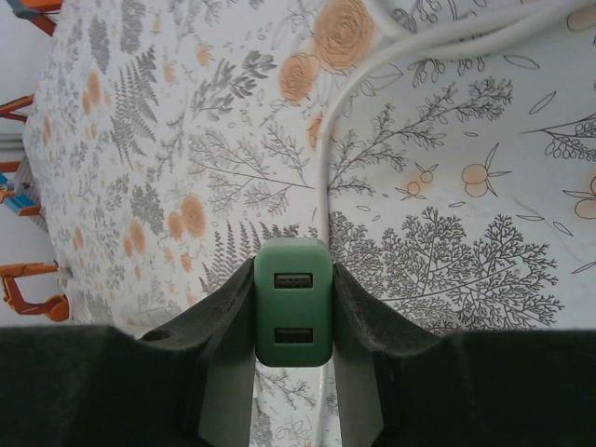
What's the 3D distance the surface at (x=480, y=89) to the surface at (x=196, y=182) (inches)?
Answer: ~9.6 in
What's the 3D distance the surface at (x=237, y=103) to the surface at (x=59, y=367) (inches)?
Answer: ~10.1 in
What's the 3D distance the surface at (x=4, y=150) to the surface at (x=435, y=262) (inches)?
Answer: ~39.7 in
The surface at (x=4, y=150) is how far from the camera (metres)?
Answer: ~0.835 m
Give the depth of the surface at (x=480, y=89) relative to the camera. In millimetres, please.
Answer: ~155 mm
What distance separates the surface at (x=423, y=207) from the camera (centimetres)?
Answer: ~18.4 cm
